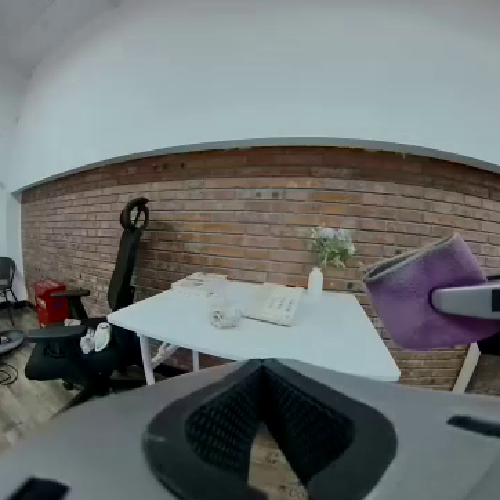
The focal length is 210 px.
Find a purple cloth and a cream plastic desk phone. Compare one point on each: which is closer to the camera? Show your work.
Purple cloth: pixel (401, 282), depth ~ 19.9 cm
Cream plastic desk phone: pixel (275, 303), depth ~ 67.5 cm
Depths: 19.9 < 67.5
Closer: purple cloth
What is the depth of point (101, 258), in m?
1.33
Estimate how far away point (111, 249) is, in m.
1.29
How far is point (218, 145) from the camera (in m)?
0.94
